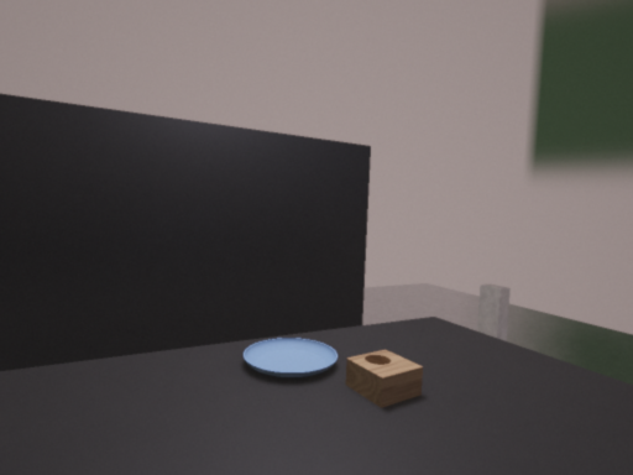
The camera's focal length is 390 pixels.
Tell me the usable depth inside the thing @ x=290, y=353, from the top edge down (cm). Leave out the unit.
1.2

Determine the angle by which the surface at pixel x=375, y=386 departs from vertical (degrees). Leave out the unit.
0

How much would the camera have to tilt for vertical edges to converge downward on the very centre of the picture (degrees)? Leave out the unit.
86

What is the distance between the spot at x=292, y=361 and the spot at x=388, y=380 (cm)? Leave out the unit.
16.1

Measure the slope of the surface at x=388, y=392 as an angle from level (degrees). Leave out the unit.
90

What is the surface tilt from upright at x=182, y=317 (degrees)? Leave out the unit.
0

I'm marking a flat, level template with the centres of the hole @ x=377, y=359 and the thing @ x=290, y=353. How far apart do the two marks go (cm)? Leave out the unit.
12.8

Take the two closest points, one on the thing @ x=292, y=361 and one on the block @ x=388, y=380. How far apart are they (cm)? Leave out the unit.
3.0

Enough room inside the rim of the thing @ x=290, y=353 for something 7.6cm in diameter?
Yes

